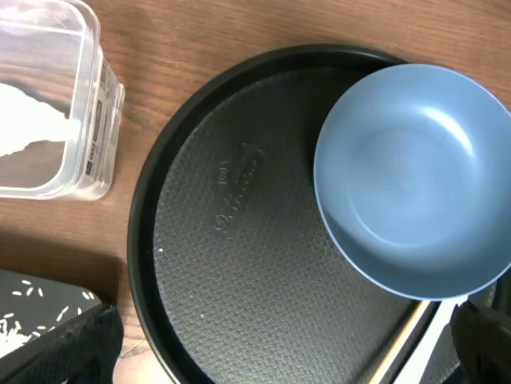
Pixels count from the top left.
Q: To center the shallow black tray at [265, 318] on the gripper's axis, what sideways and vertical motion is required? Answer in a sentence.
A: The gripper should go 1.9 cm left and 16.0 cm down.
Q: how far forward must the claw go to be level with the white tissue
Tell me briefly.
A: 20.0 cm.
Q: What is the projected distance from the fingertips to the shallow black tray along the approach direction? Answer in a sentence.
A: That'd be 15.9 cm.
